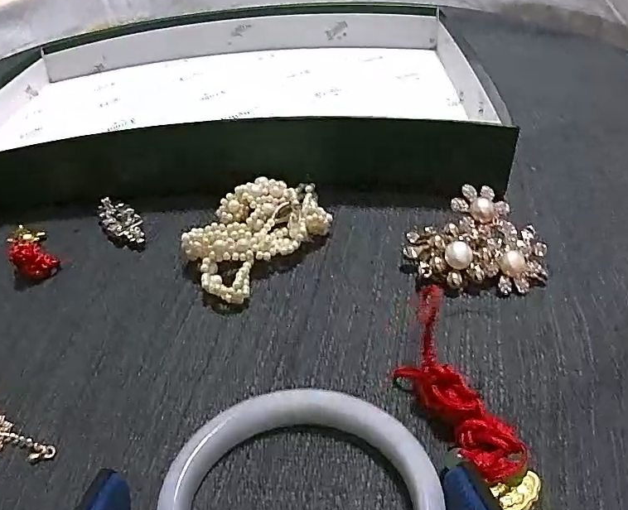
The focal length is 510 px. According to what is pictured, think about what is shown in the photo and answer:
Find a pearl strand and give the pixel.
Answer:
(251, 242)

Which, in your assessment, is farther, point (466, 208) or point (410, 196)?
point (410, 196)

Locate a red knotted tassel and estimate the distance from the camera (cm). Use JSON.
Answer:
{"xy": [470, 420], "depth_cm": 12.0}

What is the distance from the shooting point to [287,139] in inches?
7.87

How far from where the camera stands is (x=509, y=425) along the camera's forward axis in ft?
0.419

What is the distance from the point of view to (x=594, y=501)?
108 mm

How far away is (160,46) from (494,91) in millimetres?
272

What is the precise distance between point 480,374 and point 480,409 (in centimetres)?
2.1

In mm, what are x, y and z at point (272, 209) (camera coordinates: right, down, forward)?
(-16, -18, 192)

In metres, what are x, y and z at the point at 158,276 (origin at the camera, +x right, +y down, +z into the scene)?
(-0.057, 0.007, 0.182)

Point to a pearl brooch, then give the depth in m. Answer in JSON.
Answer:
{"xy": [478, 251], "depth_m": 0.168}

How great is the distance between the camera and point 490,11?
1.748ft

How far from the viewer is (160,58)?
381 millimetres

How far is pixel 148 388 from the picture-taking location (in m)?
0.144

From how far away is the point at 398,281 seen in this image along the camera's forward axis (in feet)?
0.567

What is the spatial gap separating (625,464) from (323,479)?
86 mm

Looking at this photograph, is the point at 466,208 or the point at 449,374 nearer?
the point at 449,374

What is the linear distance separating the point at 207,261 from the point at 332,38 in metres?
0.262

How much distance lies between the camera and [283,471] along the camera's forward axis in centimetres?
12.2

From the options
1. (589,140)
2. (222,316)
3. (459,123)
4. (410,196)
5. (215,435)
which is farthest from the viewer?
(589,140)
